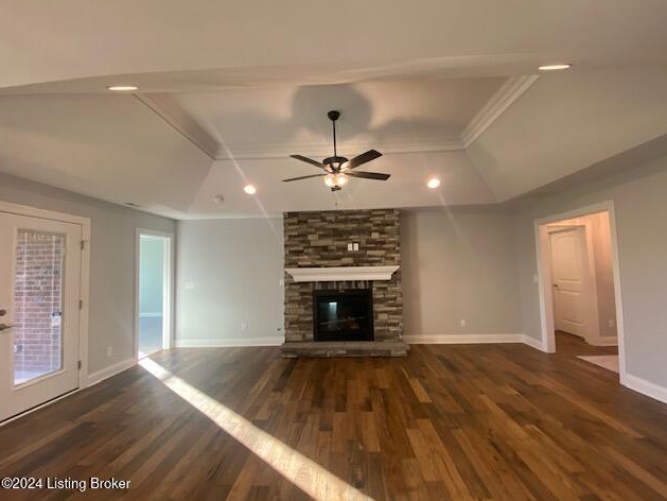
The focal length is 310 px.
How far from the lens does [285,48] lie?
1.48 metres

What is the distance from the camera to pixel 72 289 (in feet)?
12.4

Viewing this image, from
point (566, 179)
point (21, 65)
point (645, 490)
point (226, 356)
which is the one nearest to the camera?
point (21, 65)

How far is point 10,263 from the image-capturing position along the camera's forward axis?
10.2 ft

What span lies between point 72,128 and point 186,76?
1835mm

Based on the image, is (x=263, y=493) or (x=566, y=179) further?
(x=566, y=179)

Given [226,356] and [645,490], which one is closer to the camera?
[645,490]

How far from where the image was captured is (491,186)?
4.70 m

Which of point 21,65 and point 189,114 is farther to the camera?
point 189,114

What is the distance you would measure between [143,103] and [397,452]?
12.1ft

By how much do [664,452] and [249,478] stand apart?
3.05 meters

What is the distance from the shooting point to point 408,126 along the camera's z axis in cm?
372

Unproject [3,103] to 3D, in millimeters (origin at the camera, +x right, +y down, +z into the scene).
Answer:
(-2365, -1054, 2240)

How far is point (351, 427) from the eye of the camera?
2.77 metres

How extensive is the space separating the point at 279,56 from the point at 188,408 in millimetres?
3362

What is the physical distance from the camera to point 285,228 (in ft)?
18.0

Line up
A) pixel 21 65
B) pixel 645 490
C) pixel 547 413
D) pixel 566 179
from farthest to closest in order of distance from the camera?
pixel 566 179, pixel 547 413, pixel 645 490, pixel 21 65

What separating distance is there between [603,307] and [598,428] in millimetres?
3684

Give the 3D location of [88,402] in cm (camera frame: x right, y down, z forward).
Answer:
(-269, 167, 342)

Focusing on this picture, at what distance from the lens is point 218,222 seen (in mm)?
5948

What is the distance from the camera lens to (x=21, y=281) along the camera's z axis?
3.21 meters

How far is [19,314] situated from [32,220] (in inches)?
38.9

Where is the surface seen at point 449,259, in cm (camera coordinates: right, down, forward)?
(215, 17, 573)
